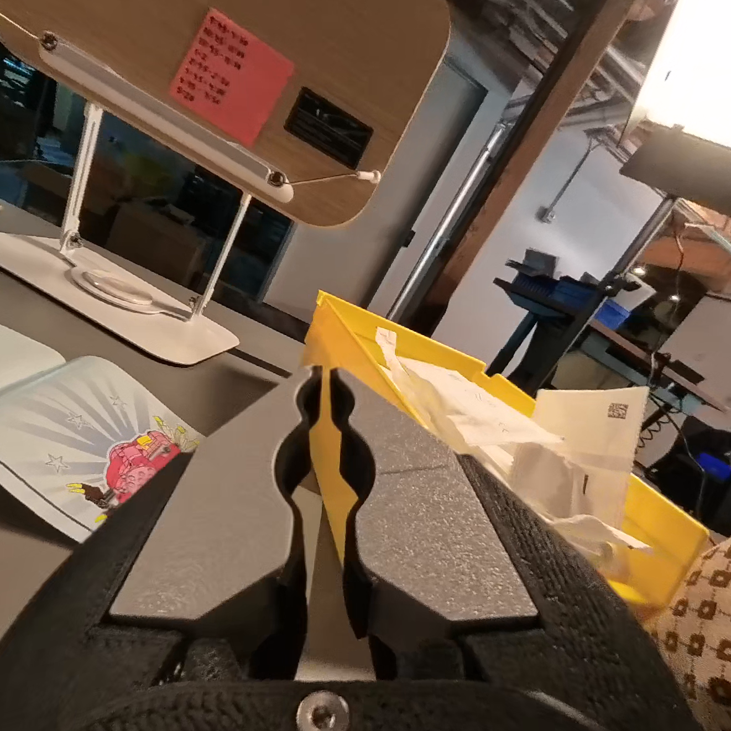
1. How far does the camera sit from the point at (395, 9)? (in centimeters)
42.0 centimeters.
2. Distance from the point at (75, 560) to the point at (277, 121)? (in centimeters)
41.1 centimeters.
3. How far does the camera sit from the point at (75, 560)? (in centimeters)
6.6 centimeters.
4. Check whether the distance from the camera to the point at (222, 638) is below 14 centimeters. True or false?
True.
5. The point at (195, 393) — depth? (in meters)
0.335 meters.
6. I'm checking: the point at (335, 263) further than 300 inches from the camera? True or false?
False.
